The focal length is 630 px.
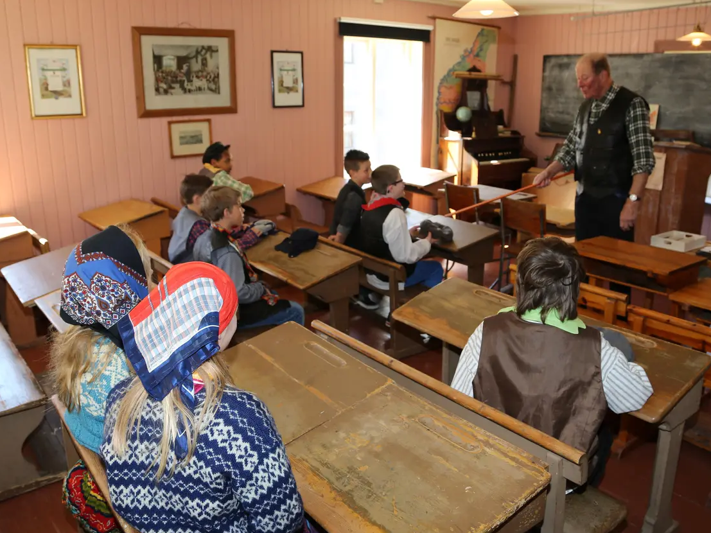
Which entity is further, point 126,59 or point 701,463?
point 126,59

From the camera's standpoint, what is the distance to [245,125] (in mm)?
5819

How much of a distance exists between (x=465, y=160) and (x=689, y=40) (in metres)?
2.57

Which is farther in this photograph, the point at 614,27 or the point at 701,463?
the point at 614,27

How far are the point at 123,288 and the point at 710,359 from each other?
6.06ft

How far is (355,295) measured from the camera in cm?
399

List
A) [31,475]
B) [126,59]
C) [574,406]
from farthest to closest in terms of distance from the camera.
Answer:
[126,59] → [31,475] → [574,406]

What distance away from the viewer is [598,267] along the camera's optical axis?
3344 millimetres

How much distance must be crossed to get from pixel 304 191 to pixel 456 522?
16.9 feet

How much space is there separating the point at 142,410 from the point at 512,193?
4.29 metres

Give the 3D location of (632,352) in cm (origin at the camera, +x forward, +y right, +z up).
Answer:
(190, 85, -27)

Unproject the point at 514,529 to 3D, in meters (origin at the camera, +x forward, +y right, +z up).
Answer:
(1.40, 0.36, -0.59)

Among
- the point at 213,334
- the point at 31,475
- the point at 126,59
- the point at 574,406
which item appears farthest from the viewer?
the point at 126,59

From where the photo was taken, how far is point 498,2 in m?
3.31

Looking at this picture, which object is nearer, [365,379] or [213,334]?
[213,334]

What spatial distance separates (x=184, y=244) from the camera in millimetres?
3498

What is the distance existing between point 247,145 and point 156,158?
87cm

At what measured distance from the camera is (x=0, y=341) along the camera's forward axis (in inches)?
128

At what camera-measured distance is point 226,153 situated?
16.7 ft

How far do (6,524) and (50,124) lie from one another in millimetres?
3169

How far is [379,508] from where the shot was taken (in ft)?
4.38

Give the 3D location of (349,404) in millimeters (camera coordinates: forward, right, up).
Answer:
(1749, -15, -384)

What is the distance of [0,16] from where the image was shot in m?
4.43
